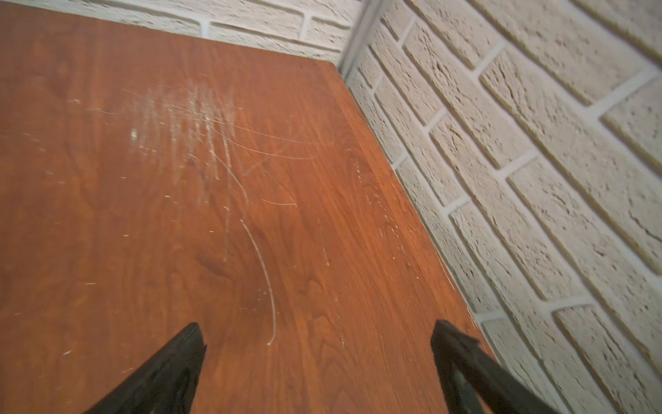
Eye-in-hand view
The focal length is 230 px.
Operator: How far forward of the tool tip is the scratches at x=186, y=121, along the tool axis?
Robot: 23.8 centimetres forward.
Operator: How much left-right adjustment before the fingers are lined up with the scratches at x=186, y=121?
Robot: Around 16.8 centimetres left.
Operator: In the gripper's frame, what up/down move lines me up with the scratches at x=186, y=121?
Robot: It's 4.3 centimetres up.
